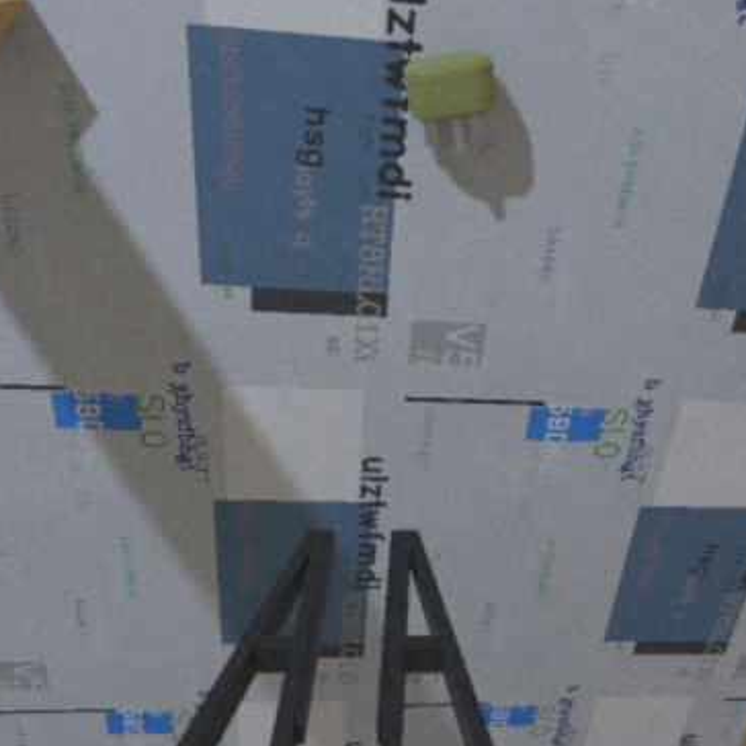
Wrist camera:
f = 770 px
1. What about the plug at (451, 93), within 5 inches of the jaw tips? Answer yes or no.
No
